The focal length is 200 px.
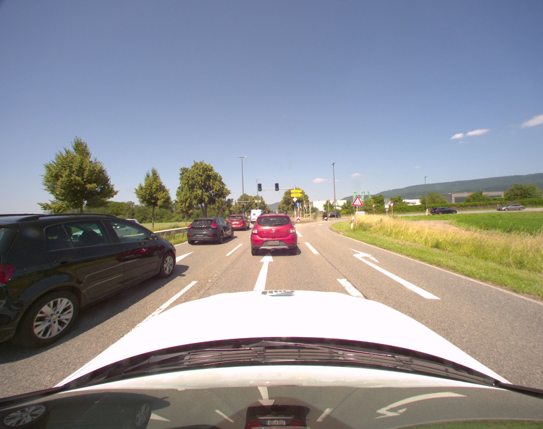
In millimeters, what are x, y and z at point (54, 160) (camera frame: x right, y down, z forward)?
(-22177, -5259, 20459)

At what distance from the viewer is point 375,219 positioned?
1698 centimetres

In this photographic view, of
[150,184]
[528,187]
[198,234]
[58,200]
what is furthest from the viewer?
[528,187]

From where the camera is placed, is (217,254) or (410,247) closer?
(217,254)

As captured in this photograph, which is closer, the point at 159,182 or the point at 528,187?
the point at 159,182

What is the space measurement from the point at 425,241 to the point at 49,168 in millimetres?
31430

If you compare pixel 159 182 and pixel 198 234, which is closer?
pixel 198 234

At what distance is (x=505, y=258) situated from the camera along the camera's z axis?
5.95 meters

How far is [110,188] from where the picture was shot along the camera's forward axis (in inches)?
897

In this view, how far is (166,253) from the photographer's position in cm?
506

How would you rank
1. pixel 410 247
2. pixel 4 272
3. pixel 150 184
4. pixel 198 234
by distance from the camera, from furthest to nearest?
pixel 150 184 → pixel 198 234 → pixel 410 247 → pixel 4 272

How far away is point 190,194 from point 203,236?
48.0 metres

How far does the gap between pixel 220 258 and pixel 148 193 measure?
3194 cm

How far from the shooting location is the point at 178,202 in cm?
5672

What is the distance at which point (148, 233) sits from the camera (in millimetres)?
4622

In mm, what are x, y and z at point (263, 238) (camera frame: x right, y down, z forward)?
(-411, 884, 7167)

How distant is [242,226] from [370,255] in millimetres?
13159

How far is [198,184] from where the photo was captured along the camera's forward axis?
177 ft

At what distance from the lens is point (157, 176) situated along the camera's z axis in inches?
1358

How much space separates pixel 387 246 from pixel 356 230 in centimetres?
578

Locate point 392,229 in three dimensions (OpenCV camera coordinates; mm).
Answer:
(7316, 991, 12684)

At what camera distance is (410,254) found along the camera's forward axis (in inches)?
274

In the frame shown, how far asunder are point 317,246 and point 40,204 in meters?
25.9
